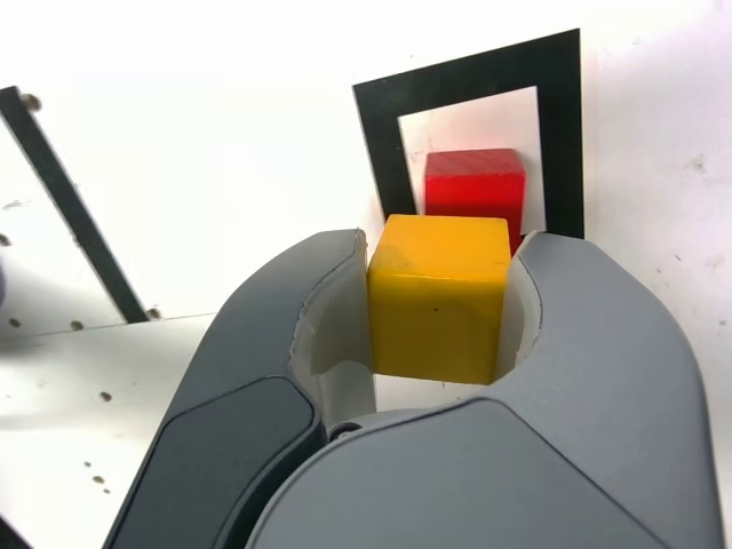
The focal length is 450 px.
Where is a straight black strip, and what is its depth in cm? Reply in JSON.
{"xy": [69, 206], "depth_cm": 26.0}
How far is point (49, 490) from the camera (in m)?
0.425
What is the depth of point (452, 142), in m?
0.210
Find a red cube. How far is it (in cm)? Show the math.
Position in the image: (475, 190)
Endpoints: (425, 191), (523, 201)
Size in pixels = sqrt((523 - 425)^2 + (201 - 191)^2) = 99 px
Real size: about 3.9 cm
Depth = focal length * real size / size in pixels = 450 * 3.9 / 99 = 17.7 cm
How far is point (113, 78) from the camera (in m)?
0.219
